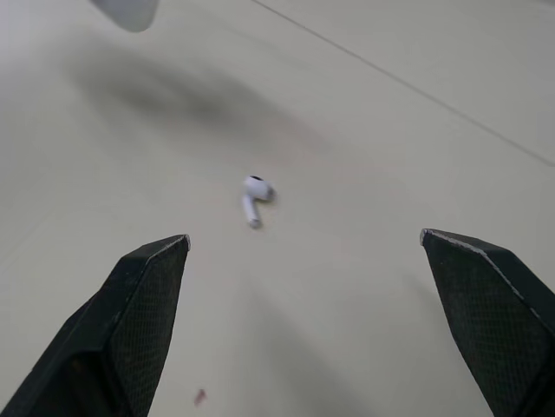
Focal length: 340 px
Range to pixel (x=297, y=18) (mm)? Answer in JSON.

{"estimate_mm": 313}

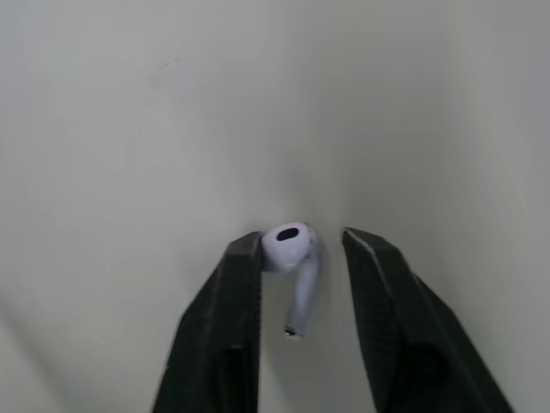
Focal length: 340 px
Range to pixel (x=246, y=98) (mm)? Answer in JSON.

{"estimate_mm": 91}

